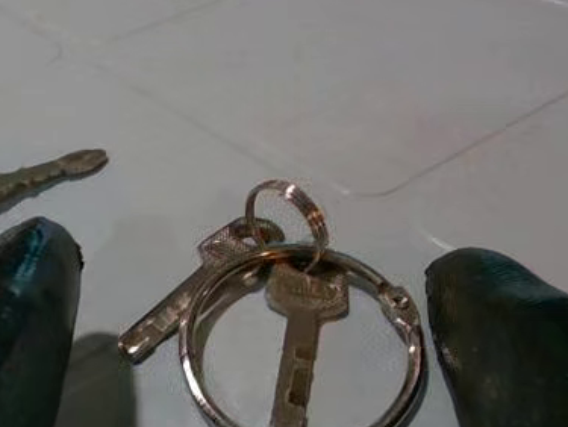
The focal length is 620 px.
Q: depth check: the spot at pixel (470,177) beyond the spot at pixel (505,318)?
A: Yep
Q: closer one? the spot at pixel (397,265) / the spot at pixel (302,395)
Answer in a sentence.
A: The spot at pixel (302,395) is in front.
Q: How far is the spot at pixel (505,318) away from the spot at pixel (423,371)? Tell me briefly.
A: Somewhere around 3.1 cm.
